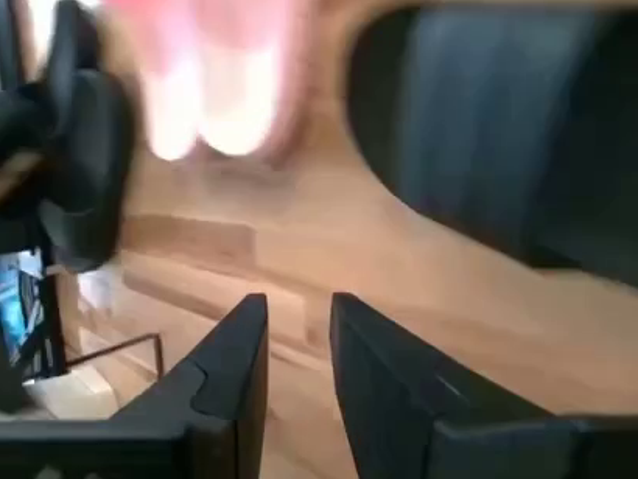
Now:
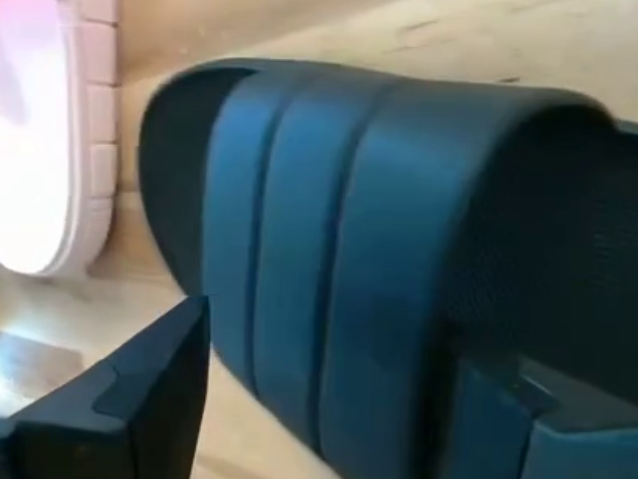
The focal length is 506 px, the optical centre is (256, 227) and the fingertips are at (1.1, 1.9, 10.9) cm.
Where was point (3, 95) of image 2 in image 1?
[224, 27]
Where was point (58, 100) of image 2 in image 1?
[274, 27]
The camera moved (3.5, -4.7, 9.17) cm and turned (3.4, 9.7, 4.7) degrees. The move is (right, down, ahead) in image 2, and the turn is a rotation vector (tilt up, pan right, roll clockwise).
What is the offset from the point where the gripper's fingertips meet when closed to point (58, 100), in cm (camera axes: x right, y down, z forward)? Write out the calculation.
Match in image 1: (274, 27)
Lens distortion: small
With the camera's turn undone = (274, 27) rotated by (-3.4, -9.7, -4.7) degrees = (173, 62)
Shift in x = 173 − 58 = 115 px
Pixels from centre = 173 − 256 = -83 px
Depth = (focal length × move right − pixels from centre × move ahead) ÷ shift = (506 × 3.5 − (-83) × 9.17) ÷ 115 = (1771 − (-761.11)) ÷ 115 = 2532.11 ÷ 115 = 22.0 cm
Right of the camera = (x − centre x) × depth ÷ focal length = (58 − 256) × 22.0 ÷ 506 = -8.6 cm
Down from the camera = (y − centre y) × depth ÷ focal length = (100 − 227) × 22.0 ÷ 506 = -5.5 cm
From the fingertips = (right, down, depth) − fingertips = (-8.6, -5.5, 22.0) − (1.1, 1.9, 10.9) = (-9.7, -7.4, 11.1) cm
Would the fingertips close on that exact spot? no
